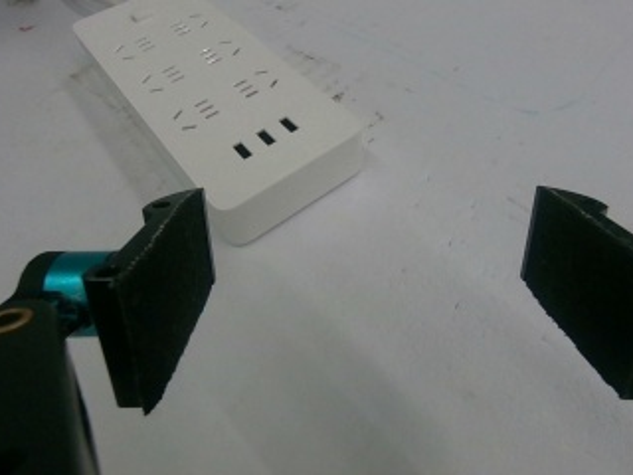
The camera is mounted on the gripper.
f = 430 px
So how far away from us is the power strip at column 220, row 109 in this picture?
23.4 cm.
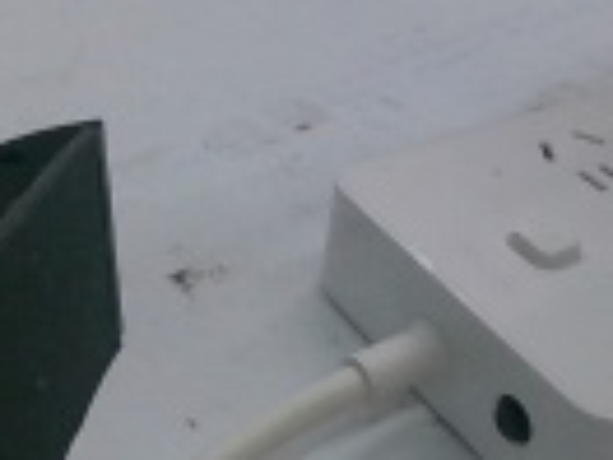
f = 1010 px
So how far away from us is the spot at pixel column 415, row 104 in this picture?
30.6 cm.
